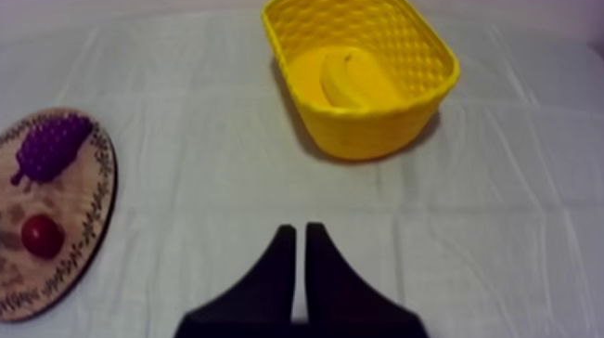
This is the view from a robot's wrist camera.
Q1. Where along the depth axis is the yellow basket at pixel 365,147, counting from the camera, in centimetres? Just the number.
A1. 35.9

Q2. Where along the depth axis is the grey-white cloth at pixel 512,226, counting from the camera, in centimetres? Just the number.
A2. 35.3

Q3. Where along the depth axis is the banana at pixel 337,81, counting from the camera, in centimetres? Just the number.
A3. 44.9

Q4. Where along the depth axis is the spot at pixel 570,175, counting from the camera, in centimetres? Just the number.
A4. 38.8

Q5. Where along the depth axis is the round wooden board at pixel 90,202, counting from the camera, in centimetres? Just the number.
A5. 35.7

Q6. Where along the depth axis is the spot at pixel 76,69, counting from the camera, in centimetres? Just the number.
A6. 49.0

